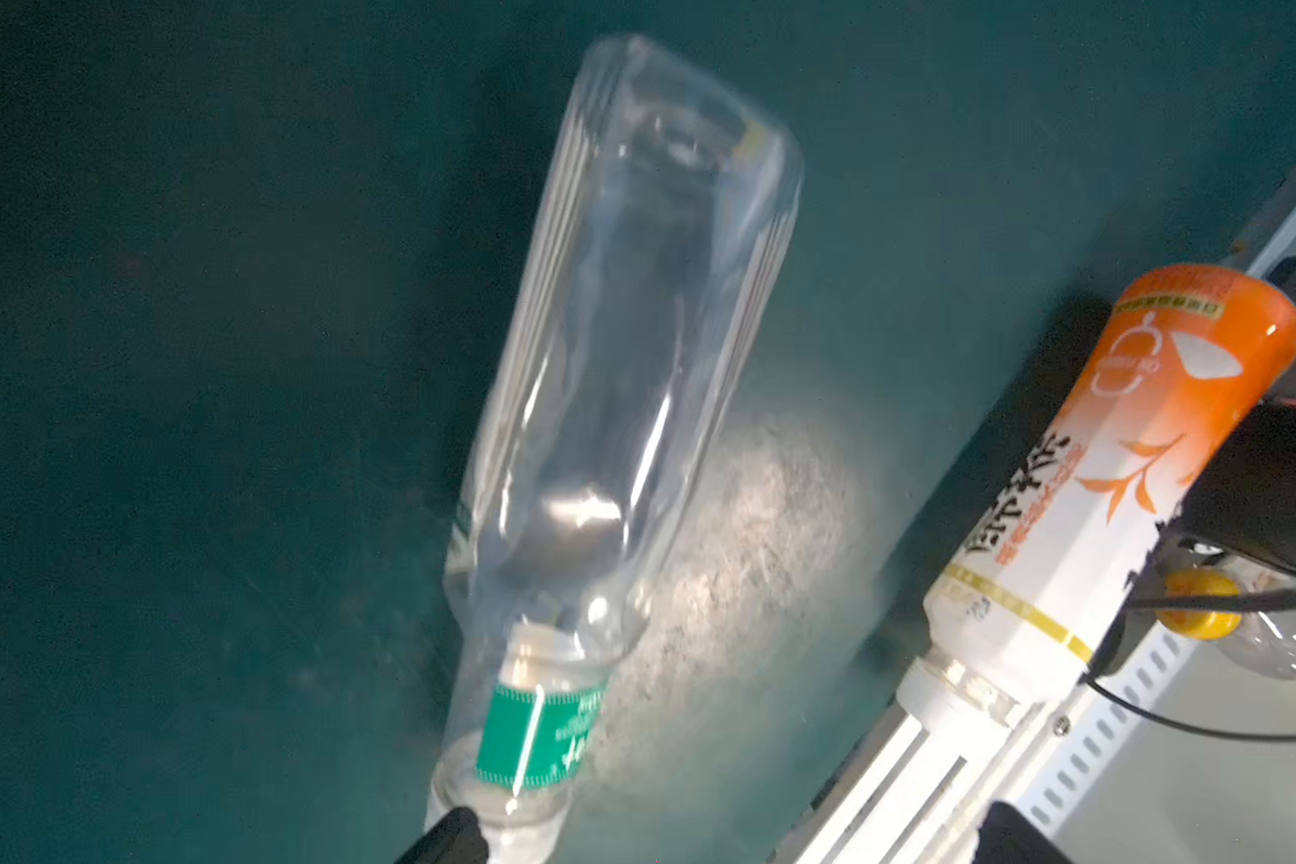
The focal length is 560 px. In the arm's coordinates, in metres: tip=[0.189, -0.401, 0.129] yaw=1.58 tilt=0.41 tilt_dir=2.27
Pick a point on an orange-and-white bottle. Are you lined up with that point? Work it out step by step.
Orange-and-white bottle: at (1108, 486)
Going straight down, the gripper lands at: (630, 561)
Error right in the picture: about 0.162 m
Error up in the picture: about 0.025 m
Picture right, in the arm's axes = (cos(yaw), sin(yaw)) = (cos(1.58), sin(1.58)) = (-0.009, 1.000)
Picture up, in the arm's axes = (-sin(yaw), cos(yaw)) = (-1.000, -0.009)
Move = error right * picture right + error up * picture up = 0.162 * (-0.009, 1.000) + 0.025 * (-1.000, -0.009) = (-0.026, 0.162) m
New position = tip + move = (0.189, -0.401) + (-0.026, 0.162) = (0.163, -0.239) m
Length of the move = sqrt((-0.026)^2 + 0.162^2) = 0.164 m
Lined up (within 0.02 m)? 0.164 >= 0.02, so no
